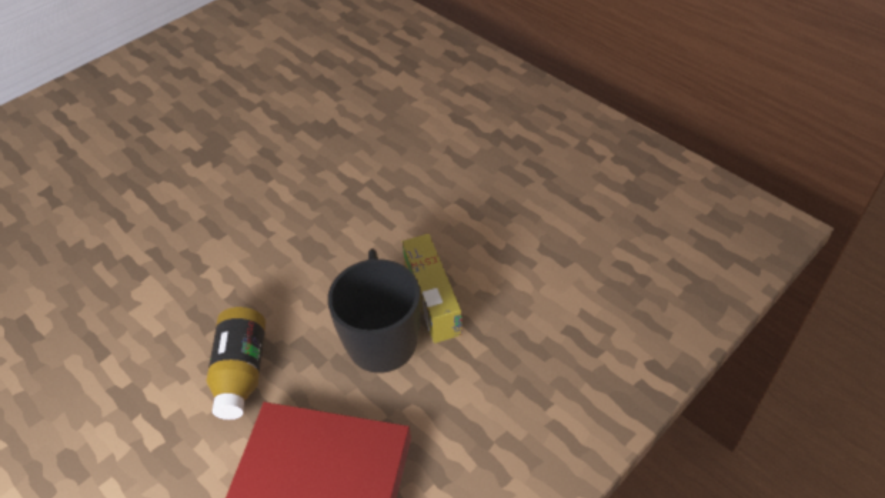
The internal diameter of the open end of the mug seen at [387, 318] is 8.9 cm.
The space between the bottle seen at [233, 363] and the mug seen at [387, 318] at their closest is 8.5 cm.
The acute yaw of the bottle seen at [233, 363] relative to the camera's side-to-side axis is 87 degrees.
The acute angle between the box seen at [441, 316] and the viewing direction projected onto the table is 15 degrees.
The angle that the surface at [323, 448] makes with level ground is 0 degrees.
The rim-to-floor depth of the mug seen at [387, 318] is 8.4 cm.
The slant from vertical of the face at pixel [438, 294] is 90 degrees.
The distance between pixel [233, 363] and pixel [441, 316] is 22.5 cm.
